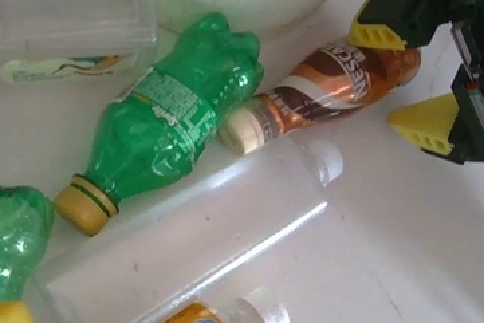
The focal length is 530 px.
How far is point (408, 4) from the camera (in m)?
0.323
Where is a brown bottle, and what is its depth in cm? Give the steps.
Pixel: (321, 89)
Edge pixels: (304, 59), (331, 120)
Size in the image = √((331 - 304)² + (120 - 59)²) = 67 px
Actual size ≈ 4.8 cm
Depth = focal length × actual size / size in the image = 530 × 4.8 / 67 = 38.0 cm
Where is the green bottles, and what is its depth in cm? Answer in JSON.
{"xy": [168, 126], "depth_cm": 29.4}
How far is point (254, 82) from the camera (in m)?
0.354
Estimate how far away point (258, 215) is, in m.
0.365
